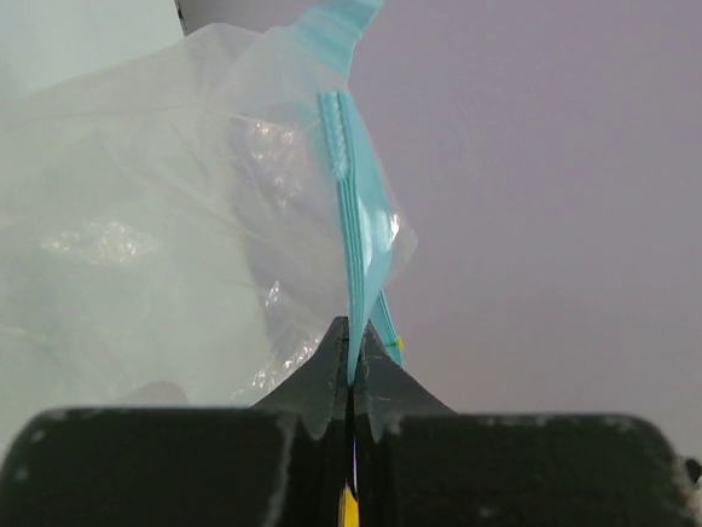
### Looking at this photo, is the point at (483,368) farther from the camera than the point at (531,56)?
yes

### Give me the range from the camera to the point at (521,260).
54.7 cm

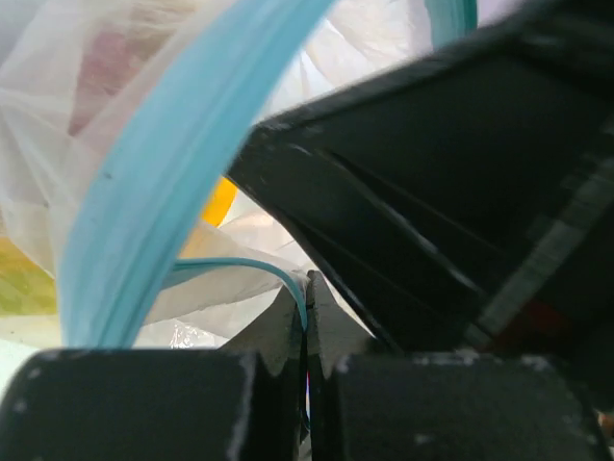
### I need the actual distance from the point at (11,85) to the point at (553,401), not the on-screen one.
21.8 cm

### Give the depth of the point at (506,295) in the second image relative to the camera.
8.0 cm

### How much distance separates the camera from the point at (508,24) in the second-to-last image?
47.1 cm

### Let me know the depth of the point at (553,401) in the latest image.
3.2 cm

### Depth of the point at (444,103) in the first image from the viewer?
50.3 cm

